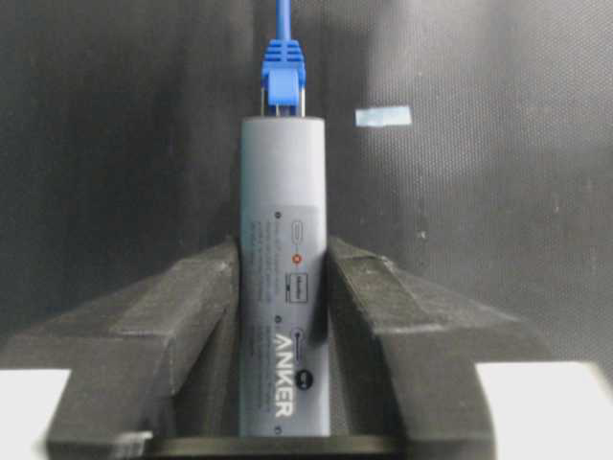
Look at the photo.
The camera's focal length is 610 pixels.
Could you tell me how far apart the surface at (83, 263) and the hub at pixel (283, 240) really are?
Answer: The surface at (83, 263) and the hub at pixel (283, 240) sit about 2.6 in from each other.
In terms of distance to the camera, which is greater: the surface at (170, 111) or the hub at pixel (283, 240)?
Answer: Out of the surface at (170, 111) and the hub at pixel (283, 240), the one further from the camera is the surface at (170, 111).
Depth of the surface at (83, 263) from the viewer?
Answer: The photo places the surface at (83, 263) at a depth of 6.8 in.
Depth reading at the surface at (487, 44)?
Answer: The surface at (487, 44) lies at roughly 7.2 in from the camera.
